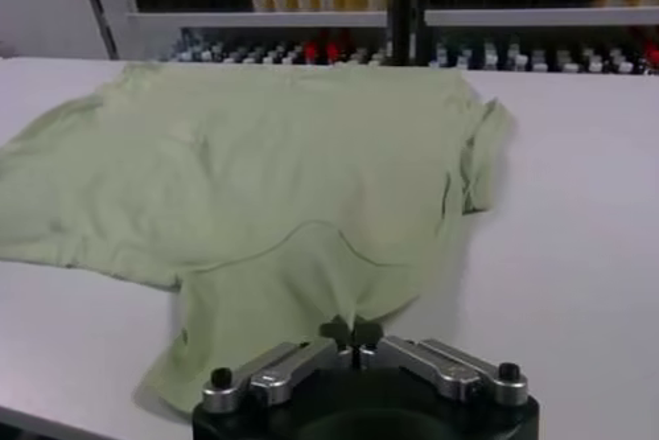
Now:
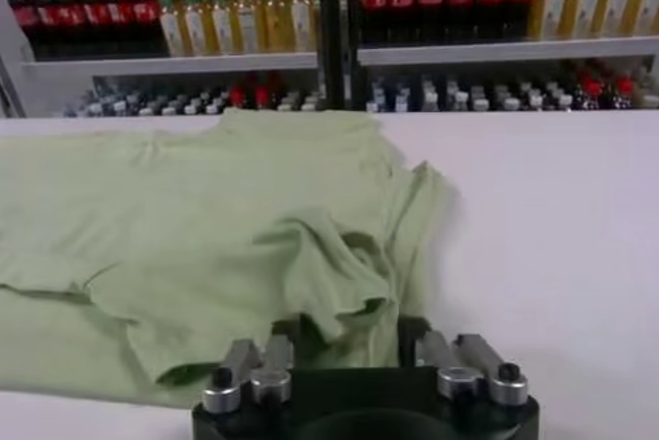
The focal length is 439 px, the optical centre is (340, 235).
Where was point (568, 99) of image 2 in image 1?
[628, 67]
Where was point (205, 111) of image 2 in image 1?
[281, 63]
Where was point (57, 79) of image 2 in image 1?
[153, 29]
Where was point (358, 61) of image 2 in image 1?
[425, 21]
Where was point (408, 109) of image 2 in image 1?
[469, 69]
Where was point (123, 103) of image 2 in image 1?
[209, 53]
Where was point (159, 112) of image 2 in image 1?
[241, 62]
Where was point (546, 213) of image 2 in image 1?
[552, 150]
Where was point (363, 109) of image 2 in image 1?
[428, 67]
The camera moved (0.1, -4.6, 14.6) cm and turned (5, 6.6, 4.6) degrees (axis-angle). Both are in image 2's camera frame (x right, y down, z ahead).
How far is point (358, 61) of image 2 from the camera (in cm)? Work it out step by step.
Same point in image 1: (425, 21)
Lens distortion: small
With the camera's turn undone = (425, 21) rotated by (-5, -6.6, -4.6) degrees = (356, 65)
Disparity in y = 65 - 61 = 4 px, too small to triangulate
Estimated depth ~ 114.6 cm
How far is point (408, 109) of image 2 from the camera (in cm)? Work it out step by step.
Same point in image 1: (469, 69)
Lens distortion: small
With the camera's turn undone = (469, 69) rotated by (-5, -6.6, -4.6) degrees = (401, 108)
Disparity in x = 401 - 408 = -7 px, too small to triangulate
Estimated depth ~ 126.4 cm
